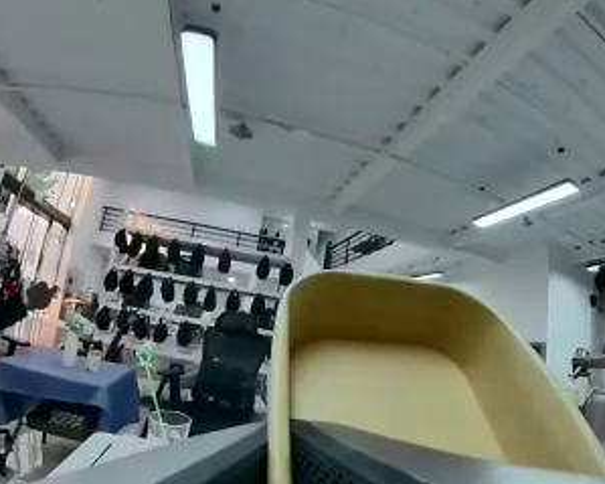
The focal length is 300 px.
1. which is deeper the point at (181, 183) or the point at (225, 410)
The point at (181, 183)
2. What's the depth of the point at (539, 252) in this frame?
14.0 feet
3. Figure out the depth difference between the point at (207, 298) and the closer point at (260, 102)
1.7 feet
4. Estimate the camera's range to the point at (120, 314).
8.9 feet
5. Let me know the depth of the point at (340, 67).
7.0 feet
